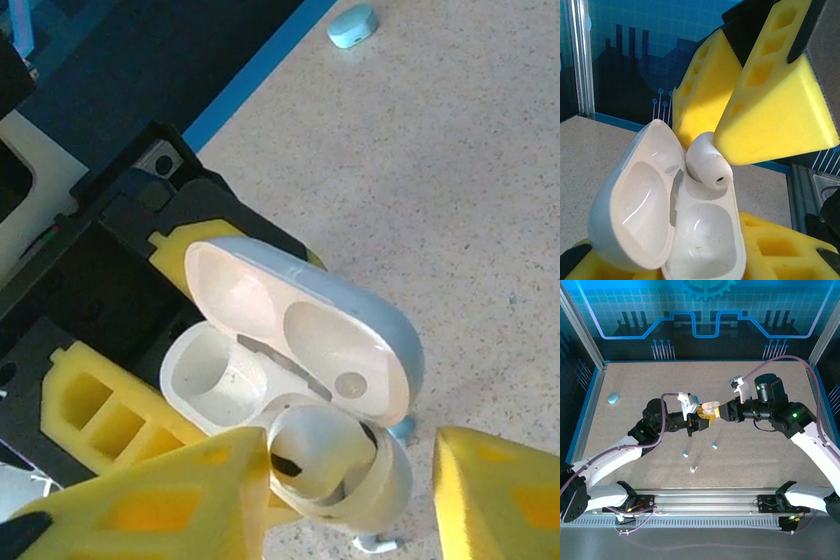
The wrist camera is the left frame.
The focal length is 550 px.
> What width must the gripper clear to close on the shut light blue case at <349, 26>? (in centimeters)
Roughly 6.0 cm.
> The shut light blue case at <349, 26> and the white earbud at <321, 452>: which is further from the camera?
the shut light blue case
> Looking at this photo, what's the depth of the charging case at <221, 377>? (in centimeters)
12.2 cm.
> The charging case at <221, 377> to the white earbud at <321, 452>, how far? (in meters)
roughly 0.039 m
